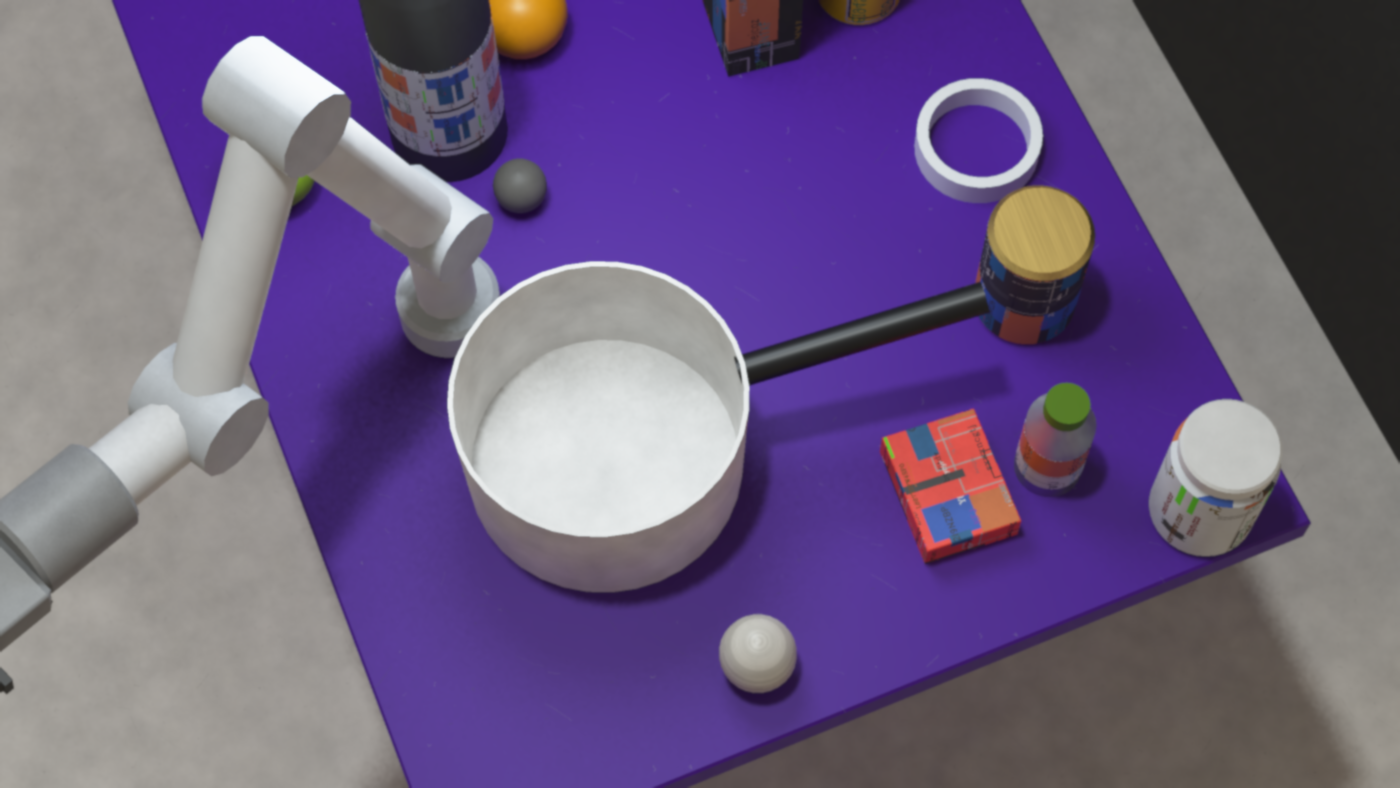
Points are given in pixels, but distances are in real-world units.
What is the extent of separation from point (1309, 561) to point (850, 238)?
0.76 metres

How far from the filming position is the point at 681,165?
1.86 meters

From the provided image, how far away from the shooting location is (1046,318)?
5.756ft

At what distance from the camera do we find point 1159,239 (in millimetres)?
2511

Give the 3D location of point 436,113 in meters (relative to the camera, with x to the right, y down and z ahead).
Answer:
(-0.186, -0.198, 1.761)

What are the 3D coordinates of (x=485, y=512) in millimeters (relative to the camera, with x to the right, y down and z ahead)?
(-145, 80, 1684)

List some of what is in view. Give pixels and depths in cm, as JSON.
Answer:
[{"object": "ball", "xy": [519, 185], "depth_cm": 180.8}, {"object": "pot", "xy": [626, 416], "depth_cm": 177.0}]

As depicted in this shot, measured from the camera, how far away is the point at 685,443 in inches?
69.33

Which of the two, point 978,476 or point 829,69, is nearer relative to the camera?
point 978,476

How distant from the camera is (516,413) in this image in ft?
5.81

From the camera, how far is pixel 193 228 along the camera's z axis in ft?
8.27

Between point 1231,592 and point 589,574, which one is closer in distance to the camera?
point 589,574

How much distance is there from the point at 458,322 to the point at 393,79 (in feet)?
0.58

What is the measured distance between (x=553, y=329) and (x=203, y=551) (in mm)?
743

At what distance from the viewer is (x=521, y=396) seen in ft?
5.83

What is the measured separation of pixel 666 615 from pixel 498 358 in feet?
0.70

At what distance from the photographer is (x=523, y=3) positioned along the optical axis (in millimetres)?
1842

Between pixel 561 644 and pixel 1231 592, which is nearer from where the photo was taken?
pixel 561 644
